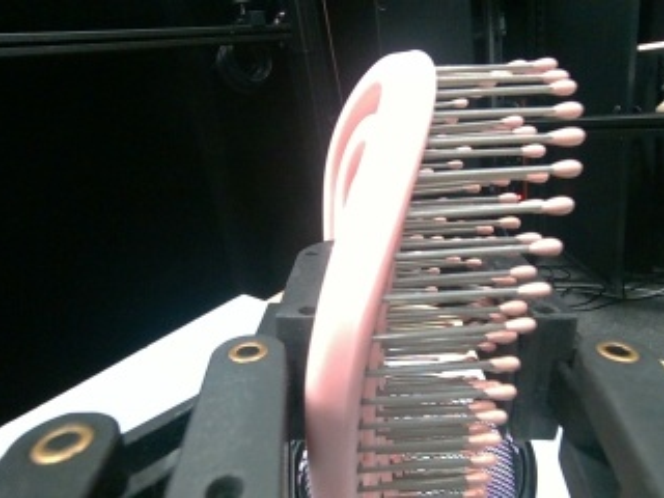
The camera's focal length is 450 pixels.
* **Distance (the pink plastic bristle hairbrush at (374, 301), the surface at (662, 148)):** 1.911 meters.
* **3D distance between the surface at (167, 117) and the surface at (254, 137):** 0.247 meters.
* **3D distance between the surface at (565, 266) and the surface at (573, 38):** 0.863 meters.
